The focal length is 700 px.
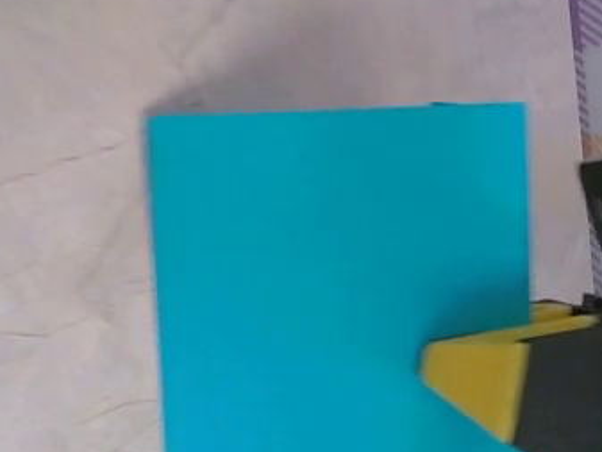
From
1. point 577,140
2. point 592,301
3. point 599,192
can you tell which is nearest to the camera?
point 599,192

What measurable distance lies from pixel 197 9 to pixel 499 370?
0.175m

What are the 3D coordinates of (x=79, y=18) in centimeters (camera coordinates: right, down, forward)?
(-7.5, -7.0, 22.9)

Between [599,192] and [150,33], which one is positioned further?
[599,192]

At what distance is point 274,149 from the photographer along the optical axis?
0.252m

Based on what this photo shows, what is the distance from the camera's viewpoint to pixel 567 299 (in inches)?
23.95

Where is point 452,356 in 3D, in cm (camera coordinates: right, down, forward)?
(5.3, 4.5, 25.4)

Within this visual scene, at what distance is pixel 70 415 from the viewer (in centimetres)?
22.7

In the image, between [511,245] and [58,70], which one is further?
[511,245]

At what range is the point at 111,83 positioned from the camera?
240mm

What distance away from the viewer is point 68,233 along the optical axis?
22.7 centimetres

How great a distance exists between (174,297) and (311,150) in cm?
7.3

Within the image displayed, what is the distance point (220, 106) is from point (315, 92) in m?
0.066

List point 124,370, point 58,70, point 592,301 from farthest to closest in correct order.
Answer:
1. point 592,301
2. point 124,370
3. point 58,70

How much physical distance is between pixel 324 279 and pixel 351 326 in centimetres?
2.0

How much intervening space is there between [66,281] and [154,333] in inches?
1.68

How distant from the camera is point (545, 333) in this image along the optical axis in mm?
248

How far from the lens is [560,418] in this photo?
9.63 inches

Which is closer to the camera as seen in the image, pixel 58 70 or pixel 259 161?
pixel 58 70

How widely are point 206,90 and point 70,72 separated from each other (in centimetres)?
6.3

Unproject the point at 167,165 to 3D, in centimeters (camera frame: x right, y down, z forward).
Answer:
(-4.9, -2.2, 25.2)

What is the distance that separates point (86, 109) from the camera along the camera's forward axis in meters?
0.232

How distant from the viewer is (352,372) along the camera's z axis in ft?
0.864
